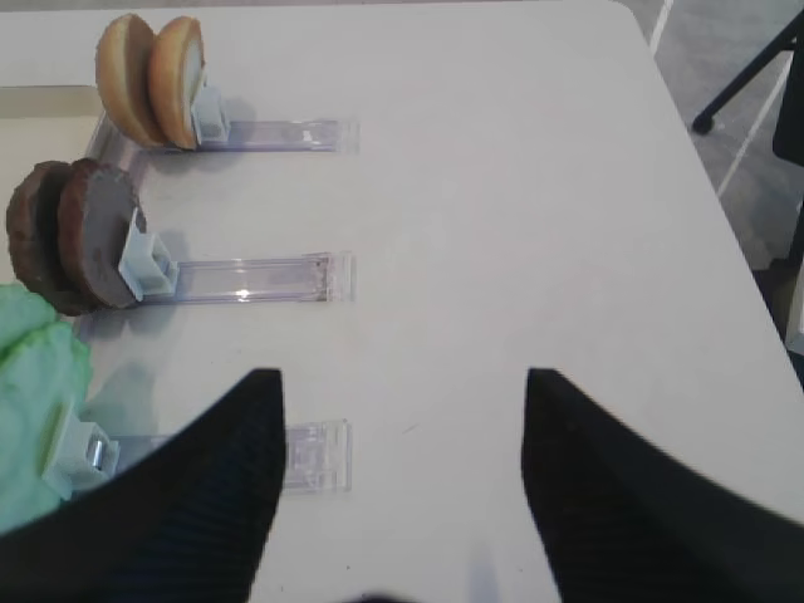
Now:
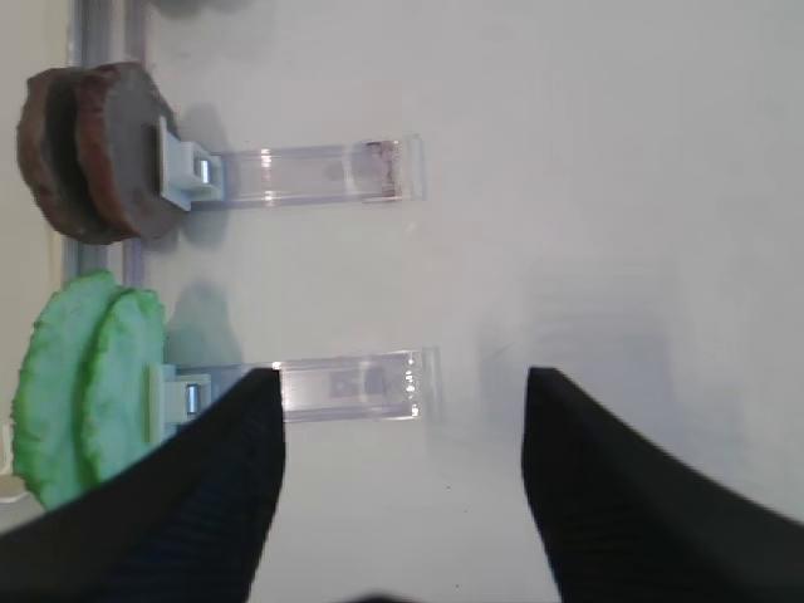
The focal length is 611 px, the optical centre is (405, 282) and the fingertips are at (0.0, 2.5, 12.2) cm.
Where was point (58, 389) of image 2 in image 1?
out of view
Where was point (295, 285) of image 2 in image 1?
[224, 367]
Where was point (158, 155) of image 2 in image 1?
[125, 240]
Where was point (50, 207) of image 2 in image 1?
[20, 252]
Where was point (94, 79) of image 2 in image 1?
[89, 160]
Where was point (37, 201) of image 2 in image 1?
[10, 246]
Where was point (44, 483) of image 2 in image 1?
out of view
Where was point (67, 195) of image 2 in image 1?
[38, 245]
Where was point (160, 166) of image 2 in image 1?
[123, 246]
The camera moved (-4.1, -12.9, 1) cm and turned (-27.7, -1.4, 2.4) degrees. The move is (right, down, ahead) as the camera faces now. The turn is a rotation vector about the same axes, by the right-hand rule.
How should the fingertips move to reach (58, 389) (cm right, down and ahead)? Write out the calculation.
Same point in image 1: out of view, so can't triangulate
Depth ≈ 23.7 cm
Right of the camera ≈ -13.3 cm
Down from the camera ≈ 4.1 cm
From the fingertips = (right, down, depth) - fingertips = (-13.3, 4.1, 23.7) - (0.0, 2.5, 12.2) = (-13.3, 1.6, 11.5) cm
Between the fingers? no
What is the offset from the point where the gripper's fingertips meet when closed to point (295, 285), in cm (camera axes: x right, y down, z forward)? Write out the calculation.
Same point in image 1: (224, 367)
Lens distortion: small
Corrected for the turn = (224, 367) rotated by (27.7, 1.4, -2.4) degrees = (229, 71)
Shift in y = 71 - 285 = -214 px
Pixels from centre = 71 - 282 = -211 px
Depth = (focal length * move down - pixels from centre * move ahead) / shift = (611 * (-12.9) - (-211) * 1) / (-214) = (-7881.9 - (-211)) / (-214) = -7670.9 / (-214) = 35.8 cm
Right of the camera = (x - centre x) * depth / focal length = (295 - 405) * 35.8 / 611 = -6.4 cm
Down from the camera = (y - centre y) * depth / focal length = (285 - 282) * 35.8 / 611 = 0.2 cm
From the fingertips = (right, down, depth) - fingertips = (-6.4, 0.2, 35.8) - (0.0, 2.5, 12.2) = (-6.4, -2.3, 23.6) cm
Between the fingers? no
